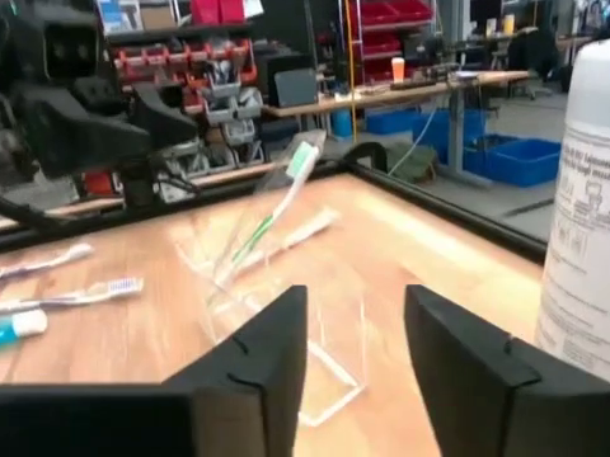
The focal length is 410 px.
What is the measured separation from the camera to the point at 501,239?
0.454 m

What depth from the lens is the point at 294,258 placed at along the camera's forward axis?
486mm

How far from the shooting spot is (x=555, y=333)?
0.216 metres

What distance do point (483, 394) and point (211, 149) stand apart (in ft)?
7.588

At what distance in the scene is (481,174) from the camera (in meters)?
3.078

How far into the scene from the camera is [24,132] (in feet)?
0.904

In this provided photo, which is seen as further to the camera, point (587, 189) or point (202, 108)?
point (202, 108)

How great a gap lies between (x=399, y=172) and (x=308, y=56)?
1.210 m

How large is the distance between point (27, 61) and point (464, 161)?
10.620 feet

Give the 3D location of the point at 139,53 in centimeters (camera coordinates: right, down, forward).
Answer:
(-80.8, -85.3, 201.8)

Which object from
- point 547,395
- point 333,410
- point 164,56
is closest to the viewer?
point 547,395

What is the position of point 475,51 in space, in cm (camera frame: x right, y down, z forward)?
(172.2, -178.5, 407.6)

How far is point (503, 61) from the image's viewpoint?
14.706ft

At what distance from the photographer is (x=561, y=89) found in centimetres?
504.9

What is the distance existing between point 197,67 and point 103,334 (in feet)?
6.463

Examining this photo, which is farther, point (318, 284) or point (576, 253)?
point (318, 284)

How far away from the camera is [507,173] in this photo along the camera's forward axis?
2890mm
